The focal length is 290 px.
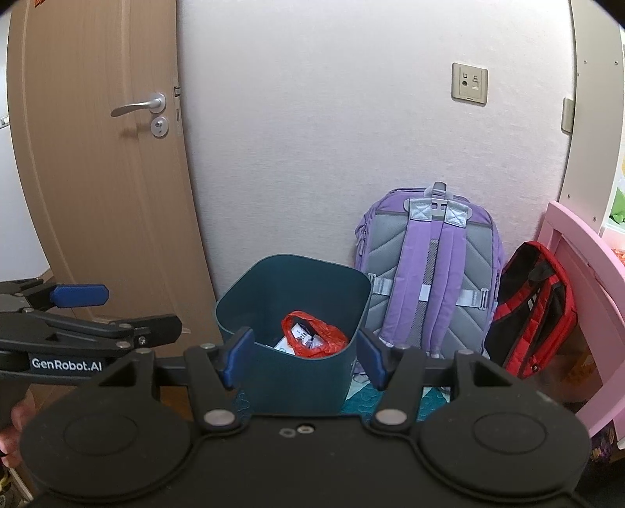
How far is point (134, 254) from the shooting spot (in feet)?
2.648

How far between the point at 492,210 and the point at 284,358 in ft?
1.909

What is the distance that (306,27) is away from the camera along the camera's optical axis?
1.586ft

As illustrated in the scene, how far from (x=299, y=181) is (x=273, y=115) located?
6.99 inches

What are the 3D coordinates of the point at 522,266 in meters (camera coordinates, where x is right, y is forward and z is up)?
(0.499, 0.544, -0.003)

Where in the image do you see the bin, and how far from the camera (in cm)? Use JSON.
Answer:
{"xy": [297, 379], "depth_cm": 38.6}

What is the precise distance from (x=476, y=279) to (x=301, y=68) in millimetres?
599

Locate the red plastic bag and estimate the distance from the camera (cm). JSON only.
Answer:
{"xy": [316, 336], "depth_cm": 57.0}

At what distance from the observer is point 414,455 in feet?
0.145

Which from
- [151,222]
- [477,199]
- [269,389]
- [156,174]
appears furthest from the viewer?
[151,222]

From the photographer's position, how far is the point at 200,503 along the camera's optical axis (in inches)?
1.26

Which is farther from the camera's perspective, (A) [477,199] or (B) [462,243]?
(A) [477,199]

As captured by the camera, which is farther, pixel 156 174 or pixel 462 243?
pixel 156 174

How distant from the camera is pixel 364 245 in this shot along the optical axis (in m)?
0.626

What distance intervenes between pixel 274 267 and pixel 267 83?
0.433 meters

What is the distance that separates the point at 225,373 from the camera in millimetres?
84

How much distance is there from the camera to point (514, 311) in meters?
0.540

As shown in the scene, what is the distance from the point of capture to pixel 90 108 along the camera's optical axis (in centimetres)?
54.1

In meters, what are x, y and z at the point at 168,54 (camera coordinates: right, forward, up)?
(-0.331, 0.491, 0.498)
